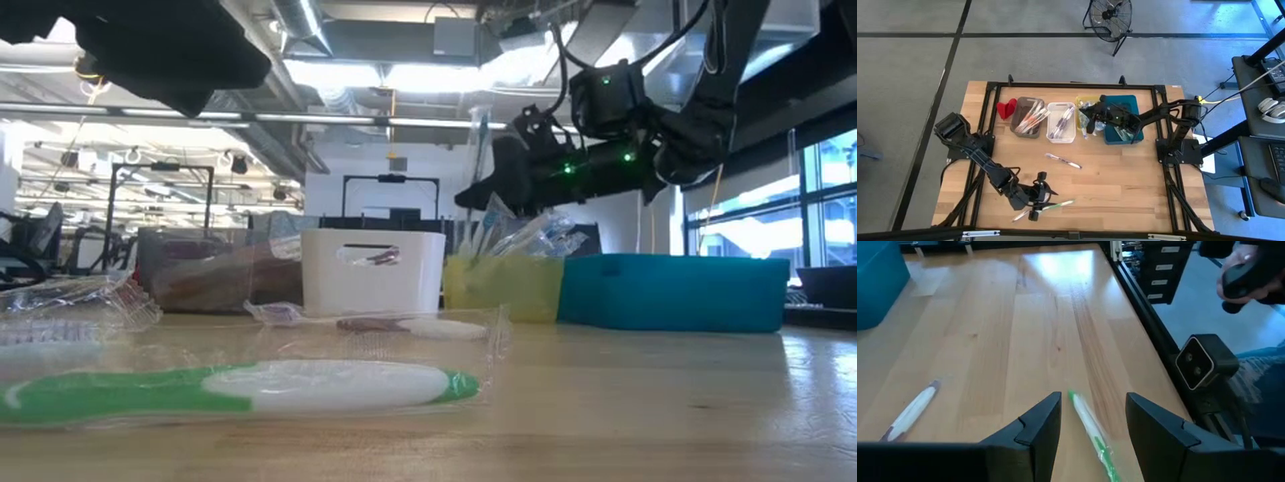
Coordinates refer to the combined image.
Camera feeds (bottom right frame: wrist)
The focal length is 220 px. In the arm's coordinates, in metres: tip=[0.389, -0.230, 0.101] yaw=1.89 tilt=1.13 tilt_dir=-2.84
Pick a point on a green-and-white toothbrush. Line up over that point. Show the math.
Green-and-white toothbrush: at (1090, 428)
Where the gripper would land: (1082, 472)
Error right in the image: about 0.007 m
Error up in the image: about 0.034 m
Image right, in the arm's axes = (cos(yaw), sin(yaw)) = (cos(1.89), sin(1.89)) = (-0.314, 0.949)
Image up, in the arm's axes = (-sin(yaw), cos(yaw)) = (-0.949, -0.314)
Move = error right * image right + error up * image up = 0.007 * (-0.314, 0.949) + 0.034 * (-0.949, -0.314) = (-0.034, -0.004) m
Goal = tip + move = (0.389, -0.230) + (-0.034, -0.004) = (0.355, -0.234) m
Distance to move = sqrt((-0.034)^2 + (-0.004)^2) = 0.034 m
Lined up already (within 0.02 m)? 0.034 >= 0.02, so no
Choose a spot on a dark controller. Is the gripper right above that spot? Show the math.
Dark controller: at (1241, 277)
Where the gripper would land: (1082, 472)
Error right in the image: about 0.173 m
Error up in the image: about 0.165 m
Image right, in the arm's axes = (cos(yaw), sin(yaw)) = (cos(1.89), sin(1.89)) = (-0.314, 0.949)
Image up, in the arm's axes = (-sin(yaw), cos(yaw)) = (-0.949, -0.314)
Move = error right * image right + error up * image up = 0.173 * (-0.314, 0.949) + 0.165 * (-0.949, -0.314) = (-0.211, 0.112) m
Goal = tip + move = (0.389, -0.230) + (-0.211, 0.112) = (0.178, -0.118) m
Distance to move = sqrt((-0.211)^2 + 0.112^2) = 0.239 m
Lined up (within 0.02 m)? 0.239 >= 0.02, so no
